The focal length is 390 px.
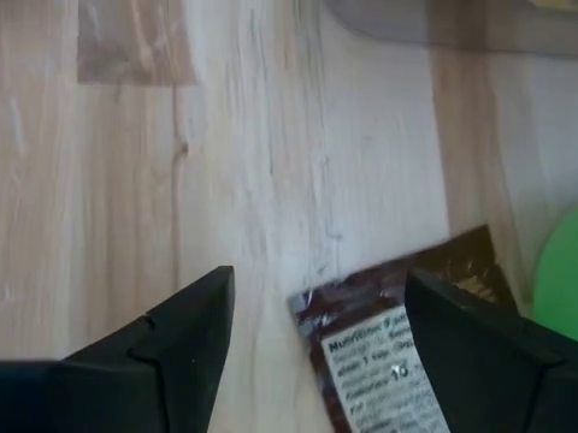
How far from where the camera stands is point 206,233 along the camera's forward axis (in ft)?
0.430

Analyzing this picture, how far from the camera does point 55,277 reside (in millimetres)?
121

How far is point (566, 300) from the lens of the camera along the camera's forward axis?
0.123 meters

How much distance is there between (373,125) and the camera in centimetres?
14.8

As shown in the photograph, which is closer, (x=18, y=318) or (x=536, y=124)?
(x=18, y=318)

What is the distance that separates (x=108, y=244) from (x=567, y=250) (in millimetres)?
151

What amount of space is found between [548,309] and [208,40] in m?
0.152

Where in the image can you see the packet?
[406, 349]

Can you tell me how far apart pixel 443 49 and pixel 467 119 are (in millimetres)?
31

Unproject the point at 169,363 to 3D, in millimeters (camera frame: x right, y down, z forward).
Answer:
(-19, 23, 61)

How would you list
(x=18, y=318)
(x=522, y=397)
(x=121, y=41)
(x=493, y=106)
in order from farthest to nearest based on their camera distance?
(x=493, y=106), (x=121, y=41), (x=18, y=318), (x=522, y=397)

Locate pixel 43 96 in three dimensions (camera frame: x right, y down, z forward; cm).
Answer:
(-8.2, -4.0, 13.0)

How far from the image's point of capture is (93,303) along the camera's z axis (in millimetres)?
121

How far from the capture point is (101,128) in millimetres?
131

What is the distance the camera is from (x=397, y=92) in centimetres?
15.2

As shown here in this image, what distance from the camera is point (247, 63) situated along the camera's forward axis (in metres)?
0.144

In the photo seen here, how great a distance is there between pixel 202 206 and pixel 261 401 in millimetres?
66

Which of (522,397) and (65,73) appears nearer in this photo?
(522,397)
